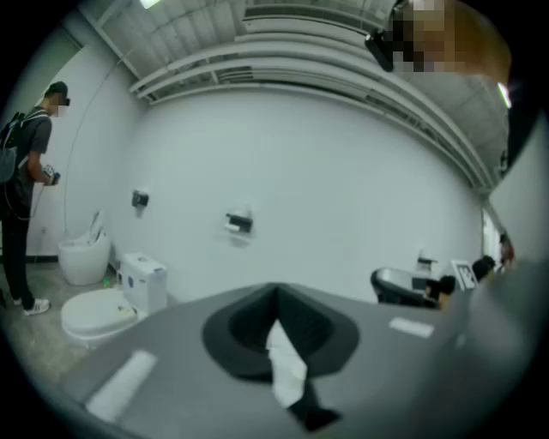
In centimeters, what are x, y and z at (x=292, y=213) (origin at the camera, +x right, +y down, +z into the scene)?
(12.3, -4.1, 92.1)

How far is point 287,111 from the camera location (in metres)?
1.017

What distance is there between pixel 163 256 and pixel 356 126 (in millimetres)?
2190

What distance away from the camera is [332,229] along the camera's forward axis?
897 millimetres

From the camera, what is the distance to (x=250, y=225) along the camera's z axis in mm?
918

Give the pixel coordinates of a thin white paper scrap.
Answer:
(287, 367)

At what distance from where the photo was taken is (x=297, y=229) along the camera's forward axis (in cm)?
90.7

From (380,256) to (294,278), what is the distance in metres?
0.719

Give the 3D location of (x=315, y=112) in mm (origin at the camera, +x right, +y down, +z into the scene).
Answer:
(378, -1020, 1009)

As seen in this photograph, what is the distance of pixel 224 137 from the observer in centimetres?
101.1

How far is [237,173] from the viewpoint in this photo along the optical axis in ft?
3.185

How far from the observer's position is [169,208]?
96.4cm

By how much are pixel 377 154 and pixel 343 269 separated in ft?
3.517

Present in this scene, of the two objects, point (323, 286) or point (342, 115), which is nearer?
point (323, 286)

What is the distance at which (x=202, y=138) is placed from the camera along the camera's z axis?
1021 millimetres

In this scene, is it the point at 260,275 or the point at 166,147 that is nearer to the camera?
the point at 260,275

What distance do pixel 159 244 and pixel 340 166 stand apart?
1.732 m
